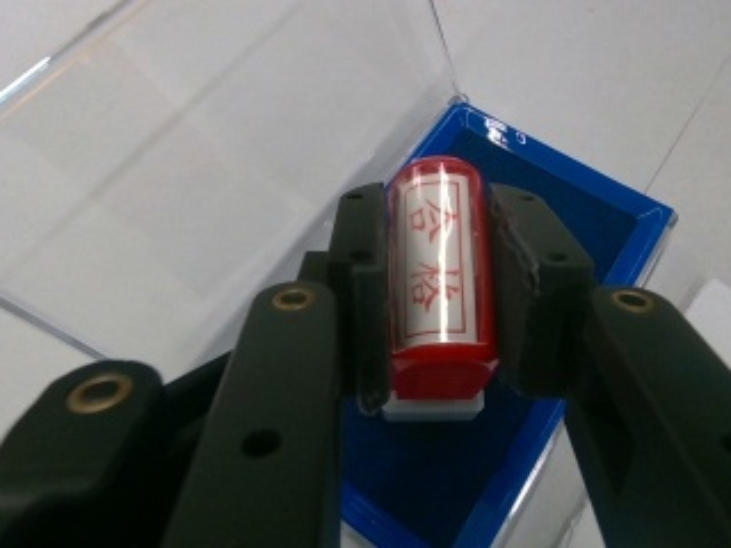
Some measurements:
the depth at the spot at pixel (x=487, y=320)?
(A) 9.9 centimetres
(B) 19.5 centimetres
A
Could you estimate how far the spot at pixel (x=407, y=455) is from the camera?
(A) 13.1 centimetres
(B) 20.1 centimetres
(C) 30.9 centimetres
A
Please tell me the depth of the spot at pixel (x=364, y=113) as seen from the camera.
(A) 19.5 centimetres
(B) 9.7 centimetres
A
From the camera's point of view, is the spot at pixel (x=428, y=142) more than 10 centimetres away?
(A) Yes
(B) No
A
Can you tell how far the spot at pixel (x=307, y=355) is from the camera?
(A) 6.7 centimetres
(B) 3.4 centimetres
A
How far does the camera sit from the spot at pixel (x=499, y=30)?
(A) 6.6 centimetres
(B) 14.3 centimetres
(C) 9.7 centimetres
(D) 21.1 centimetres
D
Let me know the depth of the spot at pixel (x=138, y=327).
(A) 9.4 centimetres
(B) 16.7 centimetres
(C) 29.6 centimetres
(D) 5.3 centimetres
B
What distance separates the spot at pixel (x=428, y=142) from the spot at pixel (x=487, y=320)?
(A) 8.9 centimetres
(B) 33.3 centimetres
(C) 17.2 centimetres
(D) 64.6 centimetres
A
